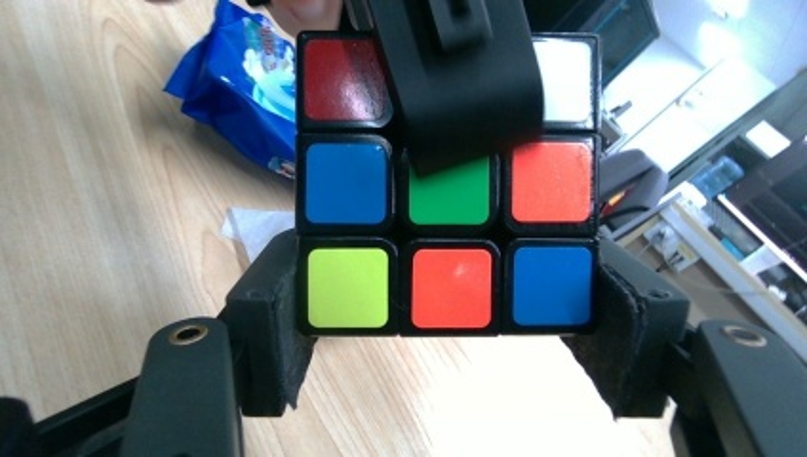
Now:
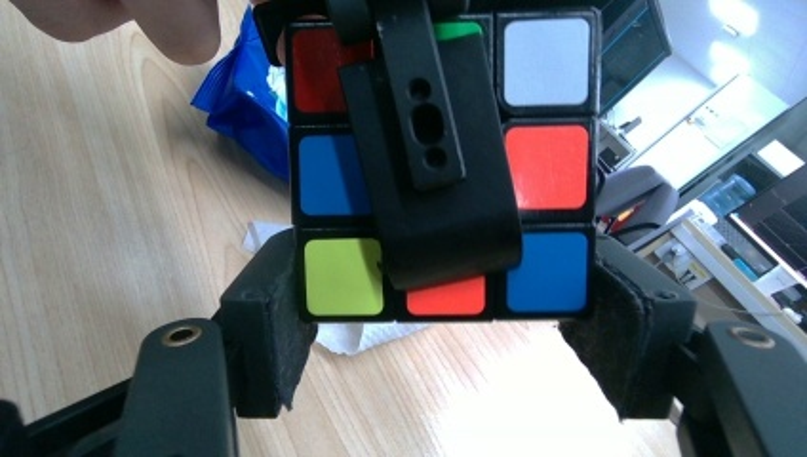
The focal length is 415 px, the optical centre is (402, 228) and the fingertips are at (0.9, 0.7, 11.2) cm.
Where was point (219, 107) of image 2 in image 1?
[194, 93]
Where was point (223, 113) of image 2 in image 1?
[198, 99]
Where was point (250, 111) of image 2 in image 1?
[225, 96]
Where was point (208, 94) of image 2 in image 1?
[182, 80]
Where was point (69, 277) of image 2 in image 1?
[40, 264]
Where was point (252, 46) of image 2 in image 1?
[227, 31]
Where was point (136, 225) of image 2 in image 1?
[109, 213]
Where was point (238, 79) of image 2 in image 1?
[212, 64]
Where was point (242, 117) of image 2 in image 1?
[218, 102]
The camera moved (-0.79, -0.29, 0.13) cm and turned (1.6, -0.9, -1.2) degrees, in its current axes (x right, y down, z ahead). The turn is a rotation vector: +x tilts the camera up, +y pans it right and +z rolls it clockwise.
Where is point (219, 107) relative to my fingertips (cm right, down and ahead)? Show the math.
Match in image 1: (194, 93)
Lens distortion: small, but the shift is too small to rely on once the turn is undone
Depth: about 21.8 cm
Right of the camera = (x - centre x) * depth / focal length = (219 - 402) * 21.8 / 415 = -9.6 cm
Down from the camera = (y - centre y) * depth / focal length = (107 - 228) * 21.8 / 415 = -6.4 cm
From the fingertips = (right, down, depth) - fingertips = (-9.6, -6.4, 21.8) - (0.9, 0.7, 11.2) = (-10.5, -7.1, 10.6) cm
Between the fingers? no
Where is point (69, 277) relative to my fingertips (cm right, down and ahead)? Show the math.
Match in image 1: (40, 264)
Lens distortion: small
With the camera's turn undone = (40, 264) rotated by (-1.6, 0.9, 1.2) degrees = (50, 268)
Parallax in x = 50 - 69 = -19 px
Pixels from centre = 50 - 402 = -352 px
Depth = (focal length * move right - pixels from centre * move ahead) / parallax = (415 * (-0.79) - (-352) * 0.13) / (-19) = (-327.85 - (-45.76)) / (-19) = -282.09 / (-19) = 14.8 cm
Right of the camera = (x - centre x) * depth / focal length = (69 - 402) * 14.8 / 415 = -11.9 cm
Down from the camera = (y - centre y) * depth / focal length = (277 - 228) * 14.8 / 415 = 1.7 cm
From the fingertips = (right, down, depth) - fingertips = (-11.9, 1.7, 14.8) - (0.9, 0.7, 11.2) = (-12.8, 1.0, 3.6) cm
Between the fingers? no
